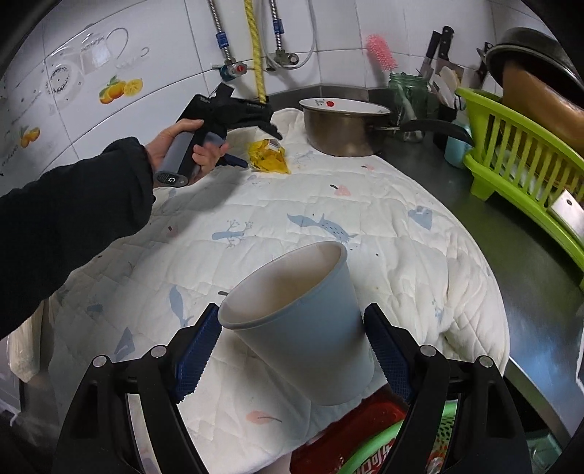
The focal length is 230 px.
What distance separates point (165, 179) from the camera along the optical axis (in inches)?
8.65

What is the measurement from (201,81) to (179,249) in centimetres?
37.7

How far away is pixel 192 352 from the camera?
0.254 feet

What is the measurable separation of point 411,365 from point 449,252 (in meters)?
0.21

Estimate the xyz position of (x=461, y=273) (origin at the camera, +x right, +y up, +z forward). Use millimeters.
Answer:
(186, -28, 192)

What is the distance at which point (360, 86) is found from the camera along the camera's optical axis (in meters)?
0.44

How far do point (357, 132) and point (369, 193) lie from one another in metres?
0.13

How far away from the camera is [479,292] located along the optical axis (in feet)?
0.57

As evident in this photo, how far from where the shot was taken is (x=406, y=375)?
0.202ft

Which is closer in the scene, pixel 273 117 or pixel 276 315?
pixel 276 315

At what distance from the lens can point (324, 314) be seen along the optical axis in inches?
3.47

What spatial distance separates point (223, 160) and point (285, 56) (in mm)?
297

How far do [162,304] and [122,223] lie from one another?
0.354 feet

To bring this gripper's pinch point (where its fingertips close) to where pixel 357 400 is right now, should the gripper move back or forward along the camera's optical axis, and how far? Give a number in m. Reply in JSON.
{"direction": "forward", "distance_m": 0.020}

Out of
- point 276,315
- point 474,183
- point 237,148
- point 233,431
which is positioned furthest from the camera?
point 237,148

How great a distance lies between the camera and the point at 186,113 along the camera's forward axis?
0.773 ft

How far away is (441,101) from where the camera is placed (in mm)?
355

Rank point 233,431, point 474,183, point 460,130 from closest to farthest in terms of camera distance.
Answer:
point 233,431 → point 460,130 → point 474,183

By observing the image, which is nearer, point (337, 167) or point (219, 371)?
point (219, 371)

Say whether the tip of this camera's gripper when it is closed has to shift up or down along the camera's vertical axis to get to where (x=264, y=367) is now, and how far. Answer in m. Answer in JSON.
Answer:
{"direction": "down", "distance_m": 0.067}

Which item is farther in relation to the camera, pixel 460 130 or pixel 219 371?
pixel 460 130

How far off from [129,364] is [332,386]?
4.02 inches

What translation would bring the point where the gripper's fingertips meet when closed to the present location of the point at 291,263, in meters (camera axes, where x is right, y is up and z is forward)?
(-0.001, 0.027, 0.015)

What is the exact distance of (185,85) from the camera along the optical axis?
1.148 ft

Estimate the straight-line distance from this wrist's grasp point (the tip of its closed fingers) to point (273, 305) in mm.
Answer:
15

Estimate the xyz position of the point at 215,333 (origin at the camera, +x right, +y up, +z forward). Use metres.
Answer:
(-0.039, -0.044, 0.106)

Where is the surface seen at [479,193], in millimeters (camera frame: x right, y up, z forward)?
(328, 95, 281)
